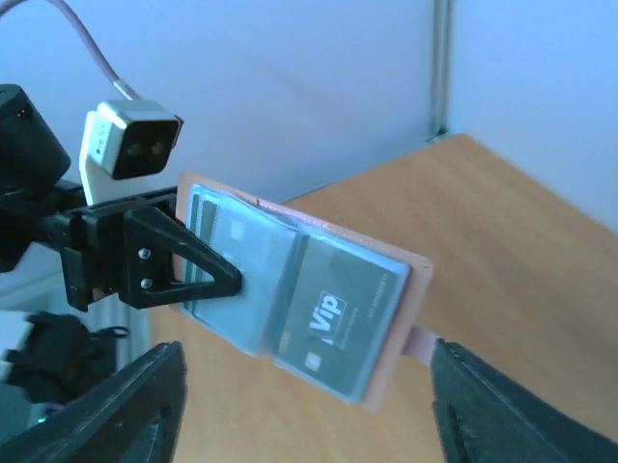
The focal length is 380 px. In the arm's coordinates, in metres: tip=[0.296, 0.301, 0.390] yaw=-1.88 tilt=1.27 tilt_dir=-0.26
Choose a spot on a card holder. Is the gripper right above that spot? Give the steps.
Card holder: at (294, 288)
Spot straight below the gripper: below the picture
Offset right in the picture ≈ -0.024 m
Offset up in the picture ≈ 0.090 m
Picture right, in the arm's axes = (cos(yaw), sin(yaw)) = (cos(-1.88), sin(-1.88)) = (-0.304, -0.953)
Picture up, in the arm's axes = (-sin(yaw), cos(yaw)) = (0.953, -0.304)
Move = offset right × picture right + offset up × picture up = -0.024 × (-0.304, -0.953) + 0.090 × (0.953, -0.304) = (0.093, -0.004) m
Goal = tip + move = (0.296, 0.301) + (0.093, -0.004) = (0.389, 0.297) m
Distance to move = √(0.093² + (-0.004)²) = 0.093 m
Lined up (within 0.02 m)? 0.093 ≥ 0.02, so no
